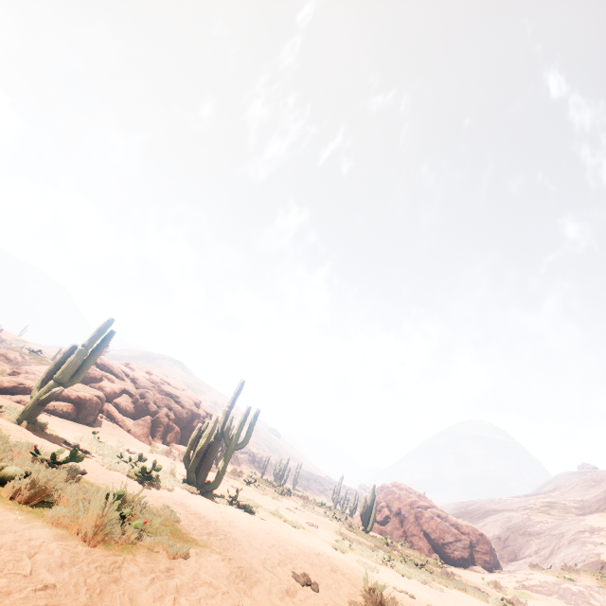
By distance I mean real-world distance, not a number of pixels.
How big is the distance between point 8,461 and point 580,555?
137 ft

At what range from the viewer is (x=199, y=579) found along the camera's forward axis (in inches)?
142

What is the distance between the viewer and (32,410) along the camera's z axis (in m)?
8.19

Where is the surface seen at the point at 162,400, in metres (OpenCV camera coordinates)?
(-9.82, 6.78, 21.16)

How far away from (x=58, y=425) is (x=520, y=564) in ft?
161

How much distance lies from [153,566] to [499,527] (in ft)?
192

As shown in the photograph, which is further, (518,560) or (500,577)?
(518,560)

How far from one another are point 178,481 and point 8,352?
733 inches

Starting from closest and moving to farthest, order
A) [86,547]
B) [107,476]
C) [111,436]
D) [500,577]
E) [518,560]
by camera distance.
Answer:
[86,547], [107,476], [111,436], [500,577], [518,560]

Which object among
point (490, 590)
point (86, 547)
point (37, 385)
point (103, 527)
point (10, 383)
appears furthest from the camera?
point (490, 590)

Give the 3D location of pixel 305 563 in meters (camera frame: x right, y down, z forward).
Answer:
(0.05, 5.46, 6.35)

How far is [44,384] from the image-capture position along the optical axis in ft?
28.9

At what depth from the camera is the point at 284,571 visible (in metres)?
5.32

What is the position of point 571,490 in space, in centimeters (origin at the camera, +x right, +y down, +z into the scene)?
(5094, 3567, 5750)

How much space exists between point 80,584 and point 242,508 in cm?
869

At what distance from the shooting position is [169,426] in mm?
19672

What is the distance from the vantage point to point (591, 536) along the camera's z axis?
3131 centimetres

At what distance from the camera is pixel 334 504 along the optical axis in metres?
46.4

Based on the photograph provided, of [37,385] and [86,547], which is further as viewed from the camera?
[37,385]

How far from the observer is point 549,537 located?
35.4m

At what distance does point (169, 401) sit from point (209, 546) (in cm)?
1846

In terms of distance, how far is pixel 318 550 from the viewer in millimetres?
8453

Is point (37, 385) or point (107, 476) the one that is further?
point (37, 385)
